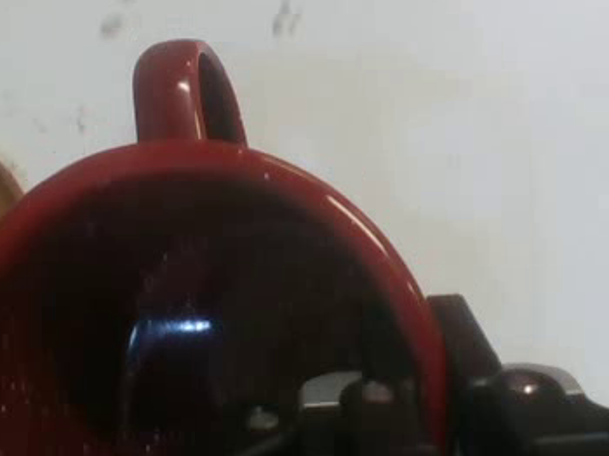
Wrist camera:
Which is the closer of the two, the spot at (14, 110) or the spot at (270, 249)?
The spot at (270, 249).
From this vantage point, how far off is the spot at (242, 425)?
13.5 centimeters.
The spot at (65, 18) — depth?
47.6 centimeters.
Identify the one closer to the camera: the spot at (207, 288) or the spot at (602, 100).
The spot at (207, 288).
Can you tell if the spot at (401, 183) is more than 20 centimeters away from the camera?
Yes.
